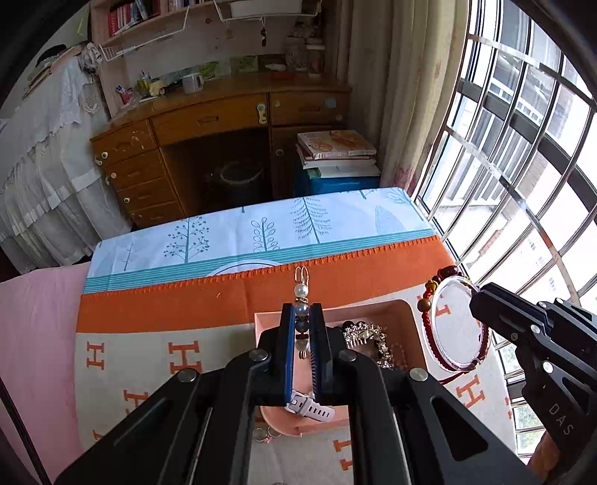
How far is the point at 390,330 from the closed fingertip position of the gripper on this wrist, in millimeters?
187

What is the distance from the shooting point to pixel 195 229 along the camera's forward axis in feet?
1.204

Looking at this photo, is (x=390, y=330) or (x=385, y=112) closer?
(x=390, y=330)

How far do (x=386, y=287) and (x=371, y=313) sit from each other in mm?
57

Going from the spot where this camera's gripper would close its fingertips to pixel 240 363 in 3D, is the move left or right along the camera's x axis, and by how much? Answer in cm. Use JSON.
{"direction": "left", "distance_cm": 2.1}

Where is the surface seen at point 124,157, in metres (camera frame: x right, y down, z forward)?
(-0.781, -0.435, 0.754)

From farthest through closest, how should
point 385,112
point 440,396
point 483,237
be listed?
point 385,112 > point 483,237 > point 440,396

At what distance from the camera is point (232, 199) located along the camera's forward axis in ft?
3.851

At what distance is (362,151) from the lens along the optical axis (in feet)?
2.336

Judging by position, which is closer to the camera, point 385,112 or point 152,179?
point 385,112

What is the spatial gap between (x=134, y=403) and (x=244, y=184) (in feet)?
3.502

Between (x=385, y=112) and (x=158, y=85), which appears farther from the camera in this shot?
(x=158, y=85)

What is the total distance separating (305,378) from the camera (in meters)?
0.232

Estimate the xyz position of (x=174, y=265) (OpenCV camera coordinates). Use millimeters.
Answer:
(-193, 19, 324)

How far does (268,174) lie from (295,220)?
90.5 cm

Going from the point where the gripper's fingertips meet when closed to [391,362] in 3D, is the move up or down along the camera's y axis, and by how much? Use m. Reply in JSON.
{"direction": "down", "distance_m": 0.094}

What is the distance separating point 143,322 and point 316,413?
259mm

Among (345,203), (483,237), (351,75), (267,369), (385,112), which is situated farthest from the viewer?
(351,75)

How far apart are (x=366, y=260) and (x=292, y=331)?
0.254 m

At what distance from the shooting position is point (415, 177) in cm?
58.2

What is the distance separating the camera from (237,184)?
3.623 feet

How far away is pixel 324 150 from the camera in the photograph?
69.7cm

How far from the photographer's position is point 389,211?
15.48 inches

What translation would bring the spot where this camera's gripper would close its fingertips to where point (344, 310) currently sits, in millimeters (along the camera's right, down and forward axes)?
(53, 28, 113)

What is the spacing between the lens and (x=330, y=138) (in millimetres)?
753

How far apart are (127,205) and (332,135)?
3.519 ft

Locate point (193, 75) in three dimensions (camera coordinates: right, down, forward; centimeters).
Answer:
(-43.7, -75.0, 67.7)
